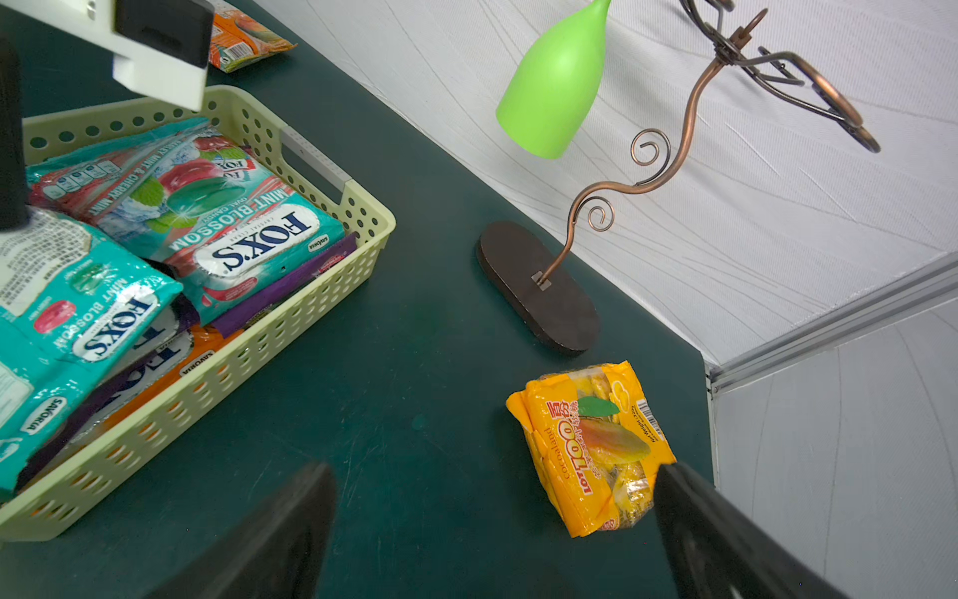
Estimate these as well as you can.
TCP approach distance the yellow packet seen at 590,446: 18 centimetres
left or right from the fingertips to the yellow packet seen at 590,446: right
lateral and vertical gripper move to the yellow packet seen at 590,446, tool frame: right by 10 centimetres / down by 20 centimetres
